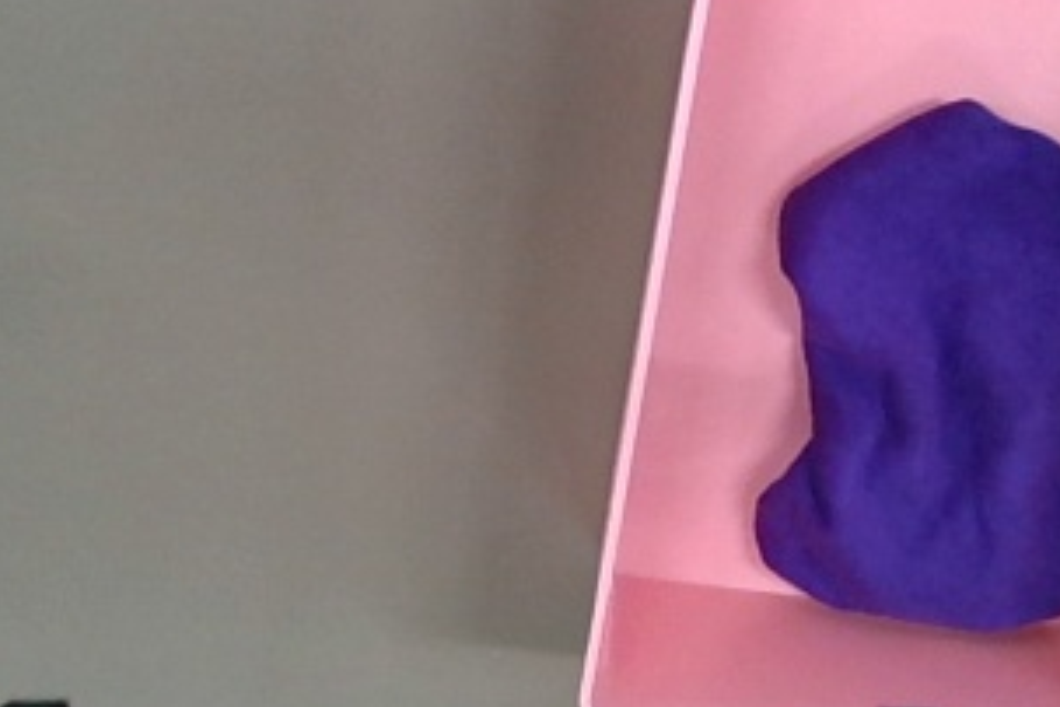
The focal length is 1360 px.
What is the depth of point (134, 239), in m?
0.561
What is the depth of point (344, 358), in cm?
57.9
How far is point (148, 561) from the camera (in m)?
0.608
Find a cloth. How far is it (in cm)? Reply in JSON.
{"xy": [963, 365], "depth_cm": 56.1}
